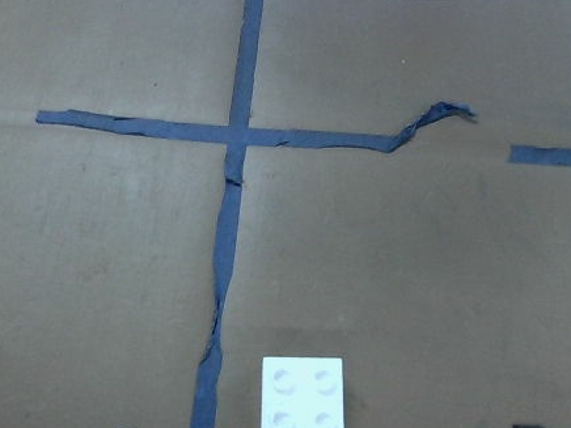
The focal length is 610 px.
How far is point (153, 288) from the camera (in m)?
0.28
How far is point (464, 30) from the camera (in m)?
0.33
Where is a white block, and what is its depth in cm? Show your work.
Pixel: (301, 386)
Edges: (262, 401), (342, 401)
Apparent span = 342 - 262 = 80 px
True span: about 3.1 cm
Distance = focal length * true span / apparent span = 610 * 3.1 / 80 = 23.6 cm
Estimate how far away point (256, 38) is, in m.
0.33
